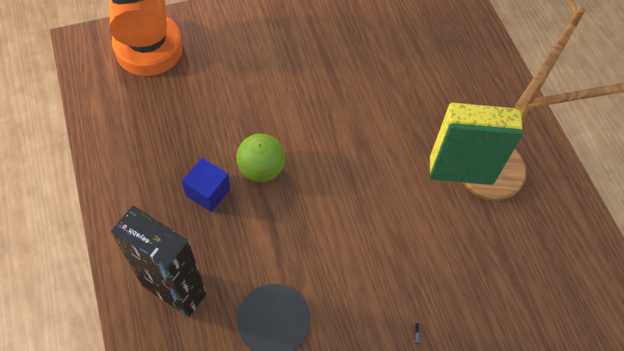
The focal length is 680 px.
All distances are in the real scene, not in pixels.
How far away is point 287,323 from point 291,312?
0.016 metres

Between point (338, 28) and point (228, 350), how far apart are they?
23.02 inches

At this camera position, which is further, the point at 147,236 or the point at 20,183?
the point at 20,183

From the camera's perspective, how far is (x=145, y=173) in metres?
1.034

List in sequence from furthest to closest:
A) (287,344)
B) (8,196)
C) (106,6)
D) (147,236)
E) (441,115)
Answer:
1. (106,6)
2. (8,196)
3. (441,115)
4. (287,344)
5. (147,236)

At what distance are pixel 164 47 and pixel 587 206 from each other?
2.349 ft

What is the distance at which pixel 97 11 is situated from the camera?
223.9cm

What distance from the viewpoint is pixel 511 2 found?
232.2cm

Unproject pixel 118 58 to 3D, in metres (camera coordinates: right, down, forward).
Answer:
(-0.315, -0.192, 1.103)

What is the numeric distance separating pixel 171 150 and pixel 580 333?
65.7cm

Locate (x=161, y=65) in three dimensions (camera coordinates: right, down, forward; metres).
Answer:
(-0.245, -0.179, 1.104)

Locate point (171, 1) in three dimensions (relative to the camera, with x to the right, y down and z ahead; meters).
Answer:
(-0.472, -0.587, 2.271)

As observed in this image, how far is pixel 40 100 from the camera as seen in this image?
6.781 ft

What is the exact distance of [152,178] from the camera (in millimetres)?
1031

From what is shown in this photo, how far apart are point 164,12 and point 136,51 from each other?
0.101 metres

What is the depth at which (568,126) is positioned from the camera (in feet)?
6.861

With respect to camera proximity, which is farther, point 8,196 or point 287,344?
point 8,196

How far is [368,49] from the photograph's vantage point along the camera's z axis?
1162mm

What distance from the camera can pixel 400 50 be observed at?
116.3 cm

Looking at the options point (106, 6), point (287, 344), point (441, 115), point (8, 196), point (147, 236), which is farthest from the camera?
point (106, 6)

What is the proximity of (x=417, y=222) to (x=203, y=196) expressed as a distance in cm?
31.9

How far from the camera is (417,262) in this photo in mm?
982

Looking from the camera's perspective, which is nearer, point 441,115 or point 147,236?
point 147,236
